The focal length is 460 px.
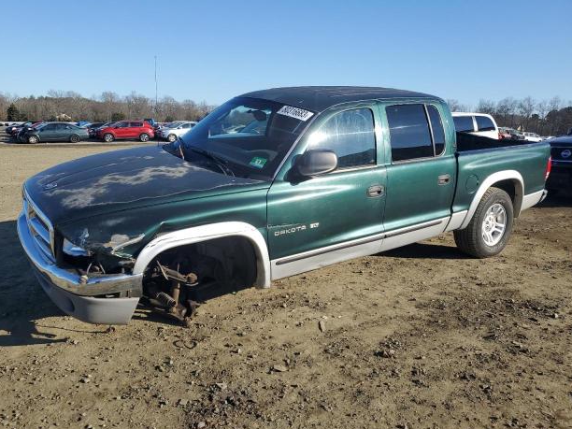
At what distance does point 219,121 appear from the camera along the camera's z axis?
459cm

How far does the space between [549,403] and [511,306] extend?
5.12ft

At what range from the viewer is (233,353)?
3403 mm

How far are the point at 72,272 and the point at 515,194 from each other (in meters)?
5.20

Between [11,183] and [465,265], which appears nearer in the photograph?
[465,265]

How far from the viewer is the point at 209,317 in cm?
395

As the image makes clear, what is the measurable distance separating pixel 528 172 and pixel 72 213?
5240mm

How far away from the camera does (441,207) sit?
485 centimetres

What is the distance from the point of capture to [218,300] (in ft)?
14.1

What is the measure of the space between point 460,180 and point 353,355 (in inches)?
97.4

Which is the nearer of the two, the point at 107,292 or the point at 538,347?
the point at 107,292

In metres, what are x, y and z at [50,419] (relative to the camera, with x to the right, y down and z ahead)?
(-1.37, 1.19, 2.65)

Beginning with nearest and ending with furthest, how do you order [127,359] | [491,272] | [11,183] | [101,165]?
1. [127,359]
2. [101,165]
3. [491,272]
4. [11,183]

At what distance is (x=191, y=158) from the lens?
13.6 ft

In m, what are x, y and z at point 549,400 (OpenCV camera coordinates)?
(1.69, 1.19, 2.97)

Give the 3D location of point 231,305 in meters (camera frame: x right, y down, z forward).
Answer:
(-0.50, 0.83, 4.22)

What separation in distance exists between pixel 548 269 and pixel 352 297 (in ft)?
8.58

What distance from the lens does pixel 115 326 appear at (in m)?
3.73

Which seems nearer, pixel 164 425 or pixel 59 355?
pixel 164 425

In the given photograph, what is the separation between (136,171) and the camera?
369 centimetres

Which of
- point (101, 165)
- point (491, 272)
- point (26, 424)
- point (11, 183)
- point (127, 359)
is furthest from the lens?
point (11, 183)

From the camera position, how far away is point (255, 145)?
13.3ft

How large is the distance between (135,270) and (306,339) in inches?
57.6
